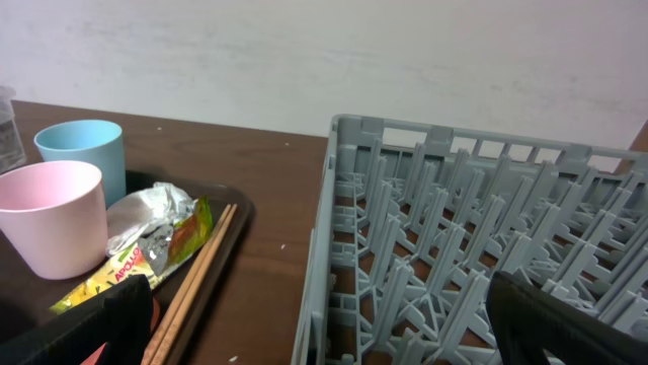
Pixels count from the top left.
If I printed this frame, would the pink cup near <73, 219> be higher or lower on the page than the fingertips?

The pink cup near <73, 219> is higher in the frame.

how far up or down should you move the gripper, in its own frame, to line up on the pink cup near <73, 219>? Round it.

You'd move 0.06 meters down.

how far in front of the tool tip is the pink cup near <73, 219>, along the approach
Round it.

Around 0.14 meters to go.

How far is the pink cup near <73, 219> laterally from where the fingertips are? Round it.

0.19 meters to the left, roughly.

